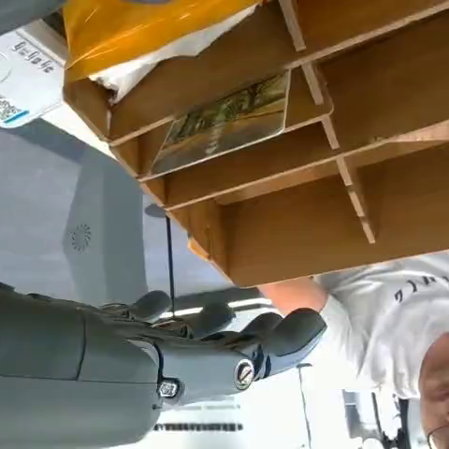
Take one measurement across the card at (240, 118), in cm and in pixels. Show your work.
Real size ≈ 5.5 cm
Opposite edges: (157, 152), (289, 99)
Size in pixels = √((289 - 157)² + (152 - 99)²) = 142 px
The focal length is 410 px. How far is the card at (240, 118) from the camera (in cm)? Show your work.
Depth = focal length × real size / size in pixels = 410 × 5.5 / 142 = 15.9 cm
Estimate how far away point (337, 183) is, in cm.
25.8
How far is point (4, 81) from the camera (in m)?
0.223
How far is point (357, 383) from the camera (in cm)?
81.1
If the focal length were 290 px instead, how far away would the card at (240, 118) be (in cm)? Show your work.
Depth = focal length × real size / size in pixels = 290 × 5.5 / 142 = 11.2 cm
